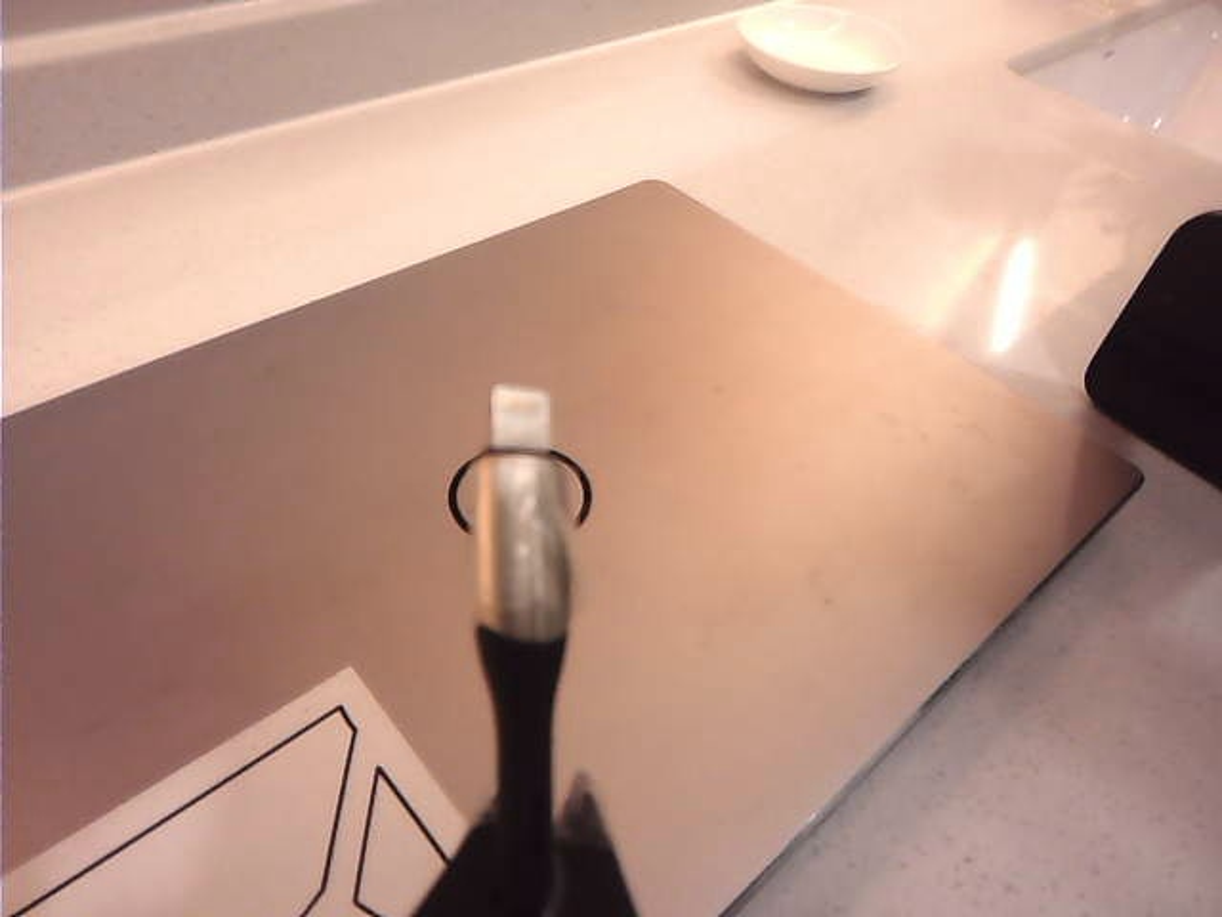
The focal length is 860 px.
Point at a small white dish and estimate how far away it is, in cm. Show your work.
Pixel: (825, 48)
Edges: (741, 36), (901, 60)
Apparent size = √((901 - 741)² + (60 - 36)²) = 162 px
Physical size ≈ 9.7 cm
Depth = focal length · physical size / apparent size = 860 · 9.7 / 162 = 51.5 cm
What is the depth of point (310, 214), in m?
0.372
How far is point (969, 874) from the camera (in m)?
0.204
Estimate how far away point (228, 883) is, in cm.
17.0
